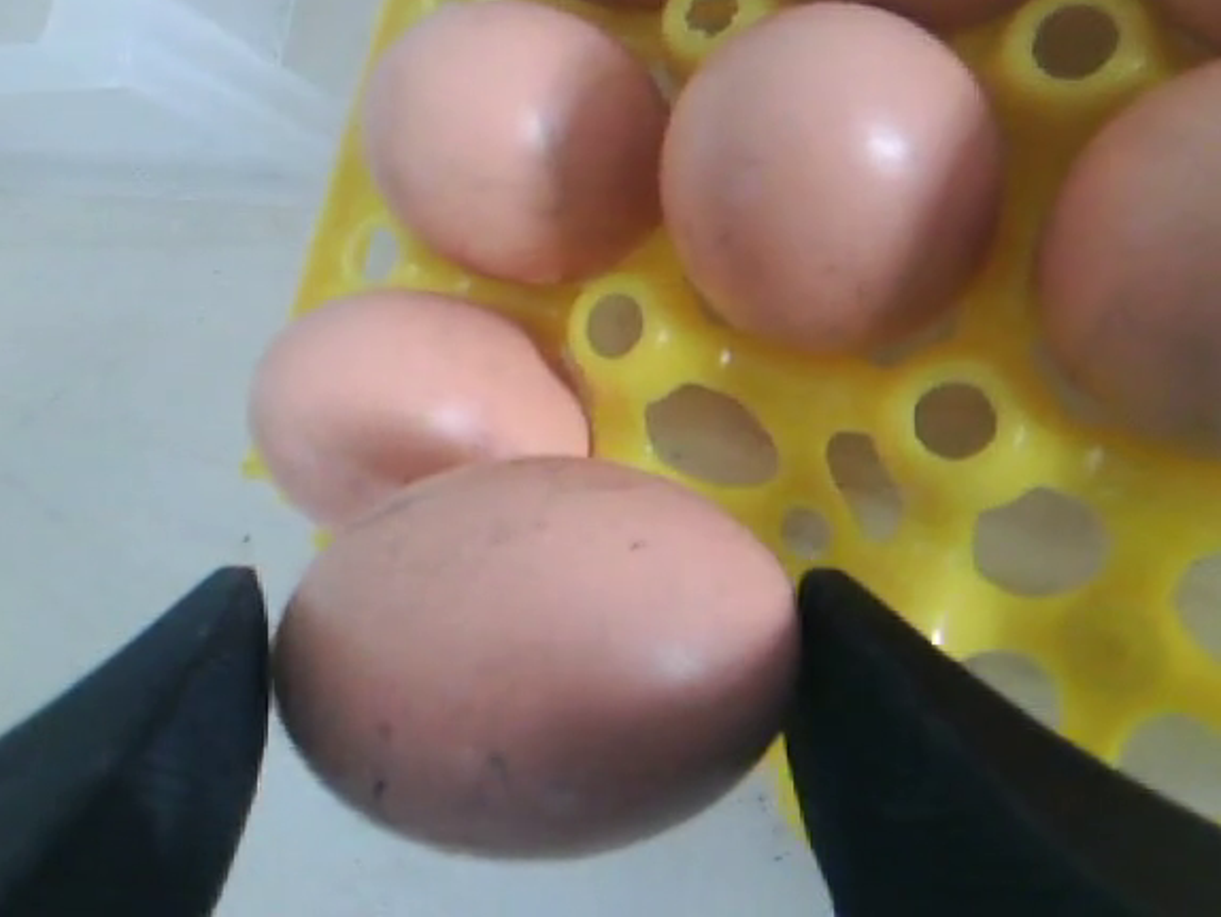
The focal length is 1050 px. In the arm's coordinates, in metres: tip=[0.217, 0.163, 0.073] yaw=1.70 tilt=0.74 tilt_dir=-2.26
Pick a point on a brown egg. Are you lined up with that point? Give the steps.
Brown egg: pixel (537, 622)
Going straight down, the gripper lands at: (532, 641)
Gap right in the picture ≈ 0.014 m
Gap up in the picture ≈ 0.004 m
Picture right, in the arm's axes = (cos(yaw), sin(yaw)) = (cos(1.70), sin(1.70)) = (-0.129, 0.992)
Picture up, in the arm's axes = (-sin(yaw), cos(yaw)) = (-0.992, -0.129)
Move = gap right × picture right + gap up × picture up = 0.014 × (-0.129, 0.992) + 0.004 × (-0.992, -0.129) = (-0.006, 0.013) m
Target = tip + move = (0.217, 0.163) + (-0.006, 0.013) = (0.211, 0.176) m
Distance to move = √((-0.006)² + 0.013²) = 0.014 m
Lined up (within 0.02 m)? 0.014 < 0.02, so yes
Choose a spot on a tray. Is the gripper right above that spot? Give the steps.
Tray: pixel (817, 430)
Going straight down, the gripper lands at: (532, 641)
Gap right in the picture ≈ 0.025 m
Gap up in the picture ≈ 0.026 m
Picture right, in the arm's axes = (cos(yaw), sin(yaw)) = (cos(1.70), sin(1.70)) = (-0.129, 0.992)
Picture up, in the arm's axes = (-sin(yaw), cos(yaw)) = (-0.992, -0.129)
Move = gap right × picture right + gap up × picture up = 0.025 × (-0.129, 0.992) + 0.026 × (-0.992, -0.129) = (-0.029, 0.021) m
Target = tip + move = (0.217, 0.163) + (-0.029, 0.021) = (0.188, 0.184) m
Distance to move = √((-0.029)² + 0.021²) = 0.036 m
Lined up (within 0.02 m)? 0.036 ≥ 0.02, so no
